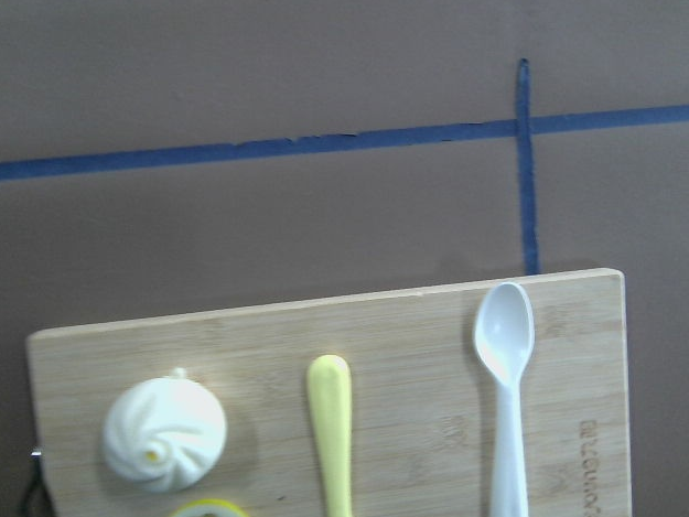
What's the camera's distance to the spot at pixel (592, 335)?
[1] 22 inches
[2] 42 inches
[3] 81 inches
[4] 12 inches
[4]
What distance separates the spot at pixel (592, 335) from the spot at pixel (109, 101)?
[1] 24 inches
[2] 6 inches
[3] 12 inches
[3]
Tell me how far into the scene the spot at pixel (579, 167) sits, measured from the camera.
[1] 3 inches
[2] 5 inches
[3] 12 inches
[4] 8 inches
[3]
dist the spot at pixel (503, 507) to the spot at pixel (579, 167)?
[1] 6 inches
[2] 8 inches
[2]
is the camera less than 30 inches away from the spot at pixel (109, 101)
[1] Yes
[2] No
[1]
Less than 20 inches between the lens and the spot at pixel (277, 152)?
[1] Yes
[2] No
[1]
